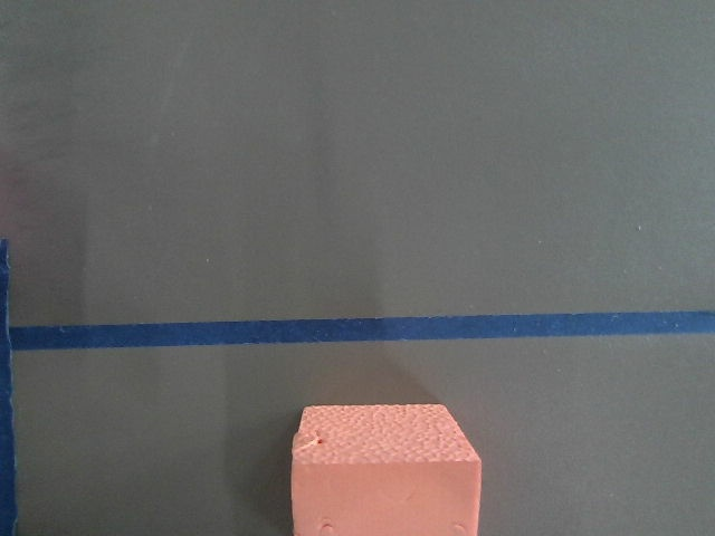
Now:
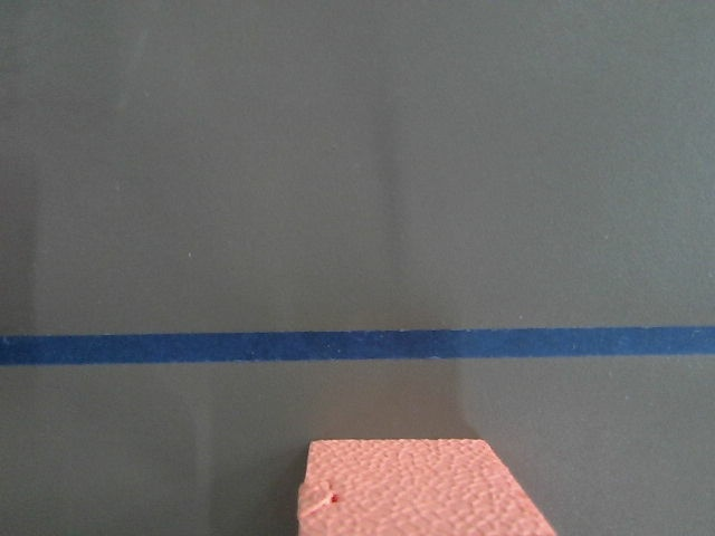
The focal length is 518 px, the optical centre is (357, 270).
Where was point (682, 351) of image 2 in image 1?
[603, 333]
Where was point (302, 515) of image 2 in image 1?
[295, 451]
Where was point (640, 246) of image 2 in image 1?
[567, 248]
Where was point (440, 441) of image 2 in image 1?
[408, 406]
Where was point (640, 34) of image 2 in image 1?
[564, 79]
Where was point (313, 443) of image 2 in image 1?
[306, 408]
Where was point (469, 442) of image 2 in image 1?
[431, 406]
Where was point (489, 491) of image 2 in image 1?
[438, 436]
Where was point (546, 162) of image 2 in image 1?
[490, 182]
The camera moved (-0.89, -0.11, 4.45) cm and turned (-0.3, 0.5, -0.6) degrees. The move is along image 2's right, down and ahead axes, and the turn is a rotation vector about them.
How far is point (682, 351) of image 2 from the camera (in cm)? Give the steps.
Match in image 1: (603, 333)
Lens distortion: small
Without the rotation = (603, 333) rotated by (0.3, -0.5, 0.6) degrees = (597, 333)
Disparity in x = 597 - 682 = -85 px
Pixels from centre = 597 - 357 = 240 px
Depth = (focal length * move right - pixels from centre * move ahead) / disparity = (518 * (-0.89) - 240 * 4.45) / (-85) = (-461.02 - 1068) / (-85) = -1529.02 / (-85) = 18.0 cm
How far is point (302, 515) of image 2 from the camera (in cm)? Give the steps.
Match in image 1: (295, 451)
Lens distortion: small
Without the rotation = (295, 451) rotated by (0.3, -0.5, 0.6) degrees = (289, 447)
Disparity in y = 447 - 515 = -68 px
Pixels from centre = 447 - 270 = 177 px
Depth = (focal length * move down - pixels from centre * move ahead) / disparity = (518 * (-0.11) - 177 * 4.45) / (-68) = (-56.98 - 787.65) / (-68) = -844.63 / (-68) = 12.4 cm
